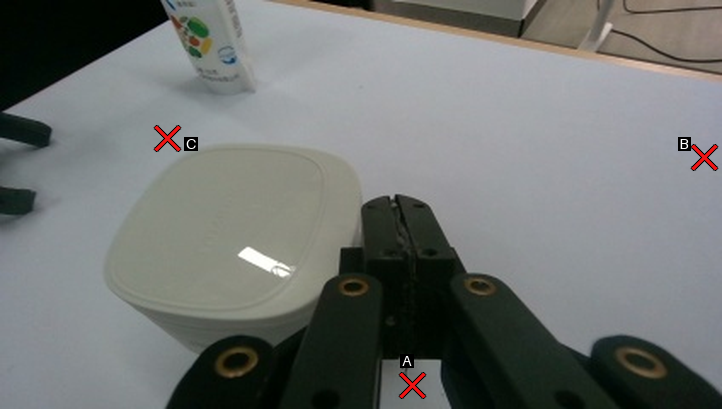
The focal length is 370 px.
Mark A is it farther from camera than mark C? no
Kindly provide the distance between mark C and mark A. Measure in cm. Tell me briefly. approx 30.5 cm
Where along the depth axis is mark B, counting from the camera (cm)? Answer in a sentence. It's roughly 26.7 cm from the lens.
